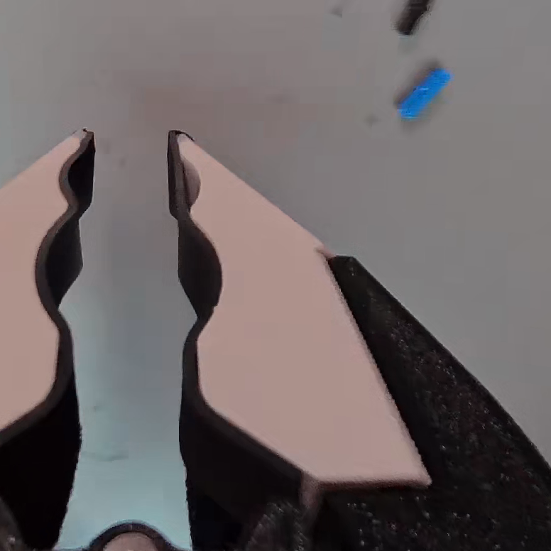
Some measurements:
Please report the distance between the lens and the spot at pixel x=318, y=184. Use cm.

About 17.7 centimetres.

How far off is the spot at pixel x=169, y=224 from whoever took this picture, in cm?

About 17.2 centimetres.

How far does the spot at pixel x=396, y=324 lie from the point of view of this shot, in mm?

About 91 millimetres.

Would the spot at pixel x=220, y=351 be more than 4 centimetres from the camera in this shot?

Yes.

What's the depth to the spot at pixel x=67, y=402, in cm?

About 7.3 centimetres.

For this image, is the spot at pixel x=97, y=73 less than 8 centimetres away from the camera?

No.

